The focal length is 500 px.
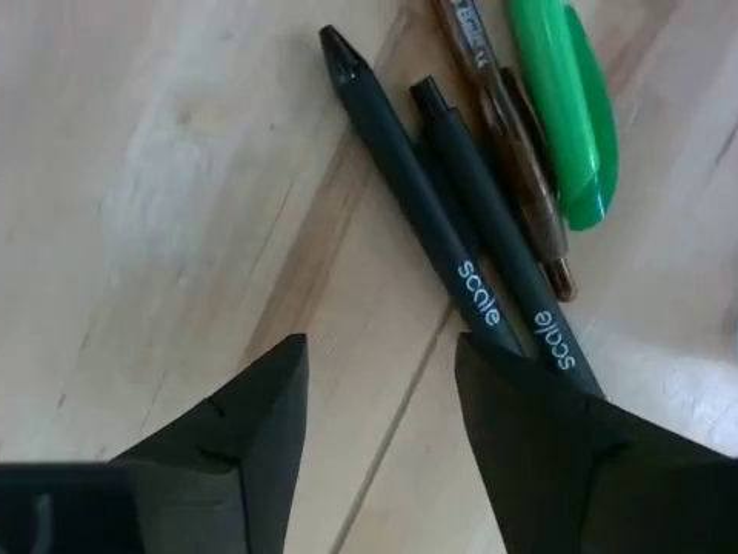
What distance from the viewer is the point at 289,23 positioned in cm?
11.7

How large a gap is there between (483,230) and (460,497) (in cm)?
7.6

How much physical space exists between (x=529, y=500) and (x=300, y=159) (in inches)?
3.43

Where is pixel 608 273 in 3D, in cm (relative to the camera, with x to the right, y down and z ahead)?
(6.7, -0.1, 14.4)

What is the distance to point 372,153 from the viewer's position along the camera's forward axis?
0.120m

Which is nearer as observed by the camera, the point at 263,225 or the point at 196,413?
the point at 196,413

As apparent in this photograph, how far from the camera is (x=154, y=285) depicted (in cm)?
11.8

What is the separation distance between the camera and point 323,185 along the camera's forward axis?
0.124m

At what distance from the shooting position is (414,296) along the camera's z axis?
132 millimetres

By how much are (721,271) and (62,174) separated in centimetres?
18.1

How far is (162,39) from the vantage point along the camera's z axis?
111 mm

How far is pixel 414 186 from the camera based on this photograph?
12.1 centimetres

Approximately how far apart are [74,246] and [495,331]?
10.4 centimetres

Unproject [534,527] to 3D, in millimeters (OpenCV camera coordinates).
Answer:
(25, 38, 76)

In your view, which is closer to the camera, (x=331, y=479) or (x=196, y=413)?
(x=196, y=413)

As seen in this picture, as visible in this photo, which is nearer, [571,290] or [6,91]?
[6,91]

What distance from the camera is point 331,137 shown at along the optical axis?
12.2cm
